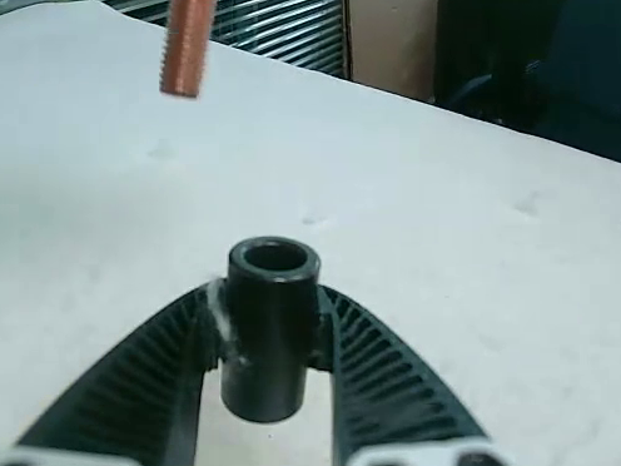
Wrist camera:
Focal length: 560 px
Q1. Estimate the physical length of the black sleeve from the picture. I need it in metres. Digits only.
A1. 0.043

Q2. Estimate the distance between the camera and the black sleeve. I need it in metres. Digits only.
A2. 0.122

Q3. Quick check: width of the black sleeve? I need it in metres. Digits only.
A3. 0.023

